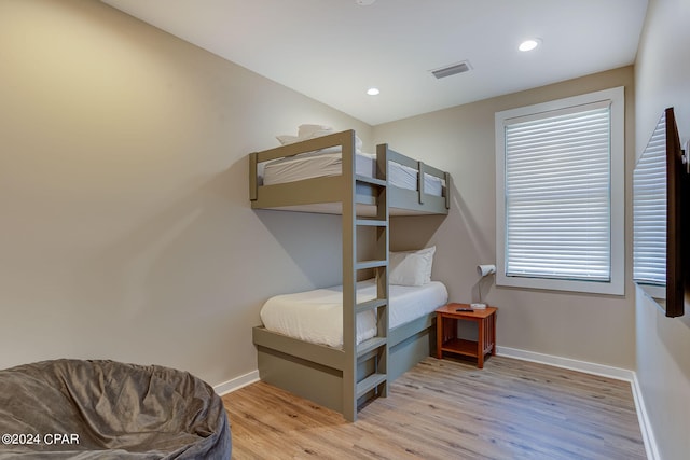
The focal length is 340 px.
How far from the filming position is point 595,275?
9.86ft

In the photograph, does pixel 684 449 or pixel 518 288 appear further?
pixel 518 288

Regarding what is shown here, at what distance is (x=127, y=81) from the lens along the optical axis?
2199mm

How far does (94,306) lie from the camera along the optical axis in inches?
80.7

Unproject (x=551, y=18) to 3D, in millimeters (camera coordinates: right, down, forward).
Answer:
(1370, -1402, 2238)

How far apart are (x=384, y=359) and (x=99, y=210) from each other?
219 cm

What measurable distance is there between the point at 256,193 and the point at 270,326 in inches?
44.5

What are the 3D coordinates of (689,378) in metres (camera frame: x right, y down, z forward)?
(1.20, 0.52, 1.18)

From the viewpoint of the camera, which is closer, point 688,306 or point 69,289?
point 688,306

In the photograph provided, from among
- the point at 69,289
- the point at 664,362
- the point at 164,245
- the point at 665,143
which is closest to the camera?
the point at 665,143

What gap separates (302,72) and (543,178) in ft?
8.12

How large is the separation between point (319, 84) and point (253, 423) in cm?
286

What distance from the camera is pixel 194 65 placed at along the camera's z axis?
2.55 m

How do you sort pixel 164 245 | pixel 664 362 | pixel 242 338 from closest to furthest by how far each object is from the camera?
pixel 664 362, pixel 164 245, pixel 242 338

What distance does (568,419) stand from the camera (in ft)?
7.36

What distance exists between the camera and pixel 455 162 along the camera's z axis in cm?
377

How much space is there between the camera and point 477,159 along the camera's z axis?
3.62 m

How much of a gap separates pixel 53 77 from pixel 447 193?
3377 mm

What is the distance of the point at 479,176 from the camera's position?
361cm

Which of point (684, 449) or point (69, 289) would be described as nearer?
point (684, 449)

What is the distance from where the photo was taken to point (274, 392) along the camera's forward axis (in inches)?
105

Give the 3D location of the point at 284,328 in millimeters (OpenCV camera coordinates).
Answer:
(-487, 784, 2695)

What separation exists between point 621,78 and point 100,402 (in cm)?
435
